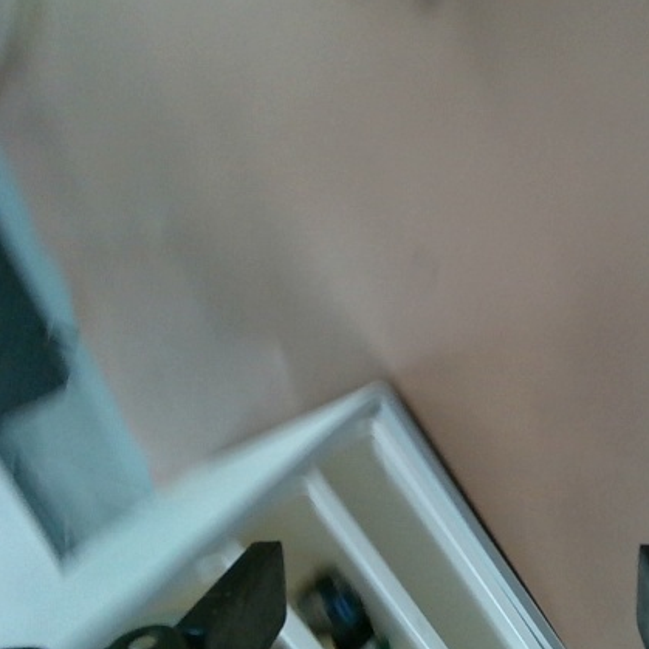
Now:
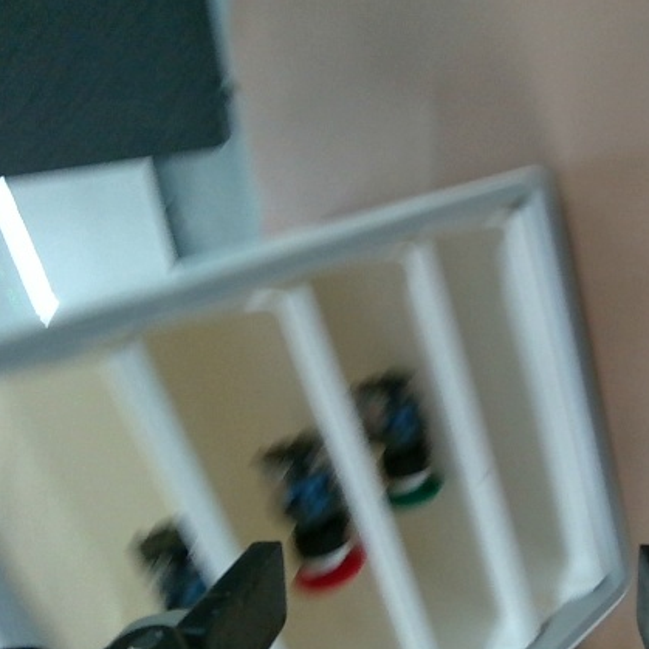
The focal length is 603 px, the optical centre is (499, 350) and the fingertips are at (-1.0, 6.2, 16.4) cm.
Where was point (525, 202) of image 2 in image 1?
[378, 408]
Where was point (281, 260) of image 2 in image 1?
[213, 534]
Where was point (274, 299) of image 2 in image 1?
[216, 563]
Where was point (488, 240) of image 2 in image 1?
[362, 447]
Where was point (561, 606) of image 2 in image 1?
out of view
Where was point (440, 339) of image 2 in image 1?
[349, 538]
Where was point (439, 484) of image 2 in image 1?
[389, 646]
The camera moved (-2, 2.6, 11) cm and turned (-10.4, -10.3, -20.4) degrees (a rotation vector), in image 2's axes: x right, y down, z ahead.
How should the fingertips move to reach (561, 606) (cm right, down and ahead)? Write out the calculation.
Same point in image 1: out of view, so can't triangulate
Depth by eye ~ 38.9 cm
Right of the camera = (x - centre x) * depth / focal length = (561 - 499) * 38.9 / 603 = 4.0 cm
Down from the camera = (y - centre y) * depth / focal length = (606 - 350) * 38.9 / 603 = 16.5 cm
Offset = (right, down, depth) - fingertips = (4.0, 16.5, 38.9) - (-1.0, 6.2, 16.4) = (5.0, 10.3, 22.5) cm
Between the fingers? no
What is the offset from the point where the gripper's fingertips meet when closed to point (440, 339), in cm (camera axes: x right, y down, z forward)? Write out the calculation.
Same point in image 1: (349, 538)
Lens distortion: small
Without the rotation = (349, 538) rotated by (10.4, 10.3, 20.4) degrees = (428, 380)
Disparity in y = 380 - 339 = 41 px
Pixels from centre = 380 - 350 = 30 px
Depth = (focal length * move down - pixels from centre * move ahead) / disparity = (603 * 2.6 - 30 * 11) / 41 = (1567.8 - 330) / 41 = 1237.8 / 41 = 30.2 cm
Right of the camera = (x - centre x) * depth / focal length = (440 - 499) * 30.2 / 603 = -3.0 cm
Down from the camera = (y - centre y) * depth / focal length = (339 - 350) * 30.2 / 603 = -0.6 cm
Offset = (right, down, depth) - fingertips = (-3.0, -0.6, 30.2) - (-1.0, 6.2, 16.4) = (-2.0, -6.8, 13.8) cm
Between the fingers? no
